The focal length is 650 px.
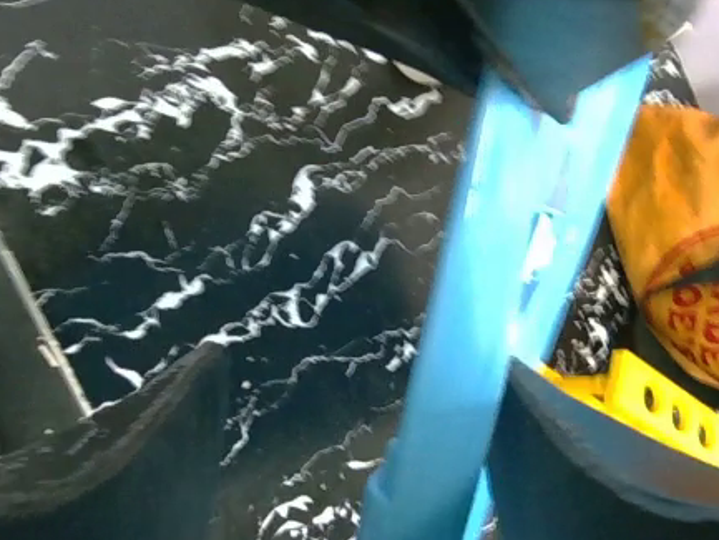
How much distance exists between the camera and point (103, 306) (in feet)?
1.127

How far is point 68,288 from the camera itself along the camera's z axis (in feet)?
1.102

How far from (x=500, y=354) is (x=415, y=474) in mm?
26

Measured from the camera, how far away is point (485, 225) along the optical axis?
0.344ft

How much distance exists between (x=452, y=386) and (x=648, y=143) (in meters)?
0.534

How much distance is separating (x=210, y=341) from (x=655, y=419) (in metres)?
0.293

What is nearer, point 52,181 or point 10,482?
point 10,482

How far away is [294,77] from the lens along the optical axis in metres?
0.438

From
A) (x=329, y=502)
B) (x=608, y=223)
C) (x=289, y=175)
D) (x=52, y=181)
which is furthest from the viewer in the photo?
(x=608, y=223)

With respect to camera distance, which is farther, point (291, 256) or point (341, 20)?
point (291, 256)

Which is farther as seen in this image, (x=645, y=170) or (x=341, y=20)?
(x=645, y=170)

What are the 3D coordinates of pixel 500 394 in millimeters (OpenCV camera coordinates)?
(25, 22, 113)

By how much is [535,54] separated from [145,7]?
14.60 inches

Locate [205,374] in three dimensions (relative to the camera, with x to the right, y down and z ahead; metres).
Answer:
(-0.029, 0.020, 0.121)

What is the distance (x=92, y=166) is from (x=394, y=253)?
0.663 ft

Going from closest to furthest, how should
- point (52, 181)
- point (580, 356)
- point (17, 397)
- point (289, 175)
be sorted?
point (17, 397)
point (52, 181)
point (289, 175)
point (580, 356)

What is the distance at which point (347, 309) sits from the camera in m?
0.424

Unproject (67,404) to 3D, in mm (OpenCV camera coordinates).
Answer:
(-148, 68, 328)

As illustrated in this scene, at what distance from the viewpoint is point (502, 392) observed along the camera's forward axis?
0.378ft

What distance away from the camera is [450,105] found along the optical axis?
0.512 m

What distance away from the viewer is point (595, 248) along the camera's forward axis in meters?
0.574

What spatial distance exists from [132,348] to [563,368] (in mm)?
339

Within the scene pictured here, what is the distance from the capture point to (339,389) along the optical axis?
410mm
